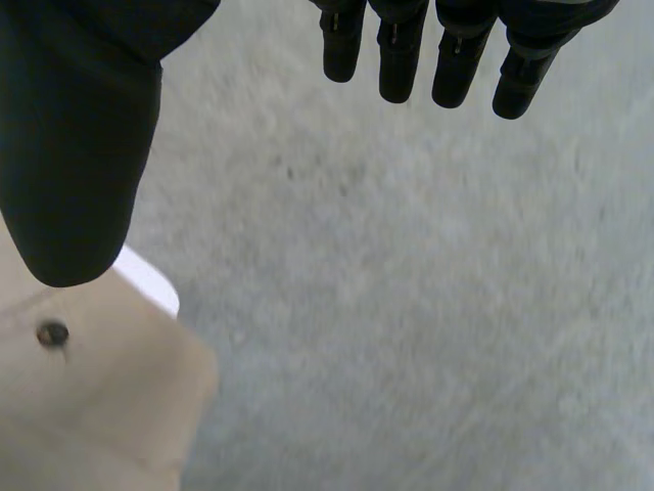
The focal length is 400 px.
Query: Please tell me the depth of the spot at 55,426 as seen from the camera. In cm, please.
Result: 17.6 cm
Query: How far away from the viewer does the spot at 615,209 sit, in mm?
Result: 633 mm
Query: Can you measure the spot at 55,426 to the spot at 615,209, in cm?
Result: 75.2 cm
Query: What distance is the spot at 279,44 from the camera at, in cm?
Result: 47.3 cm
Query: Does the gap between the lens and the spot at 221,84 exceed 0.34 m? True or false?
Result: true
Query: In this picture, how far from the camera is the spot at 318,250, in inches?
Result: 21.9 in
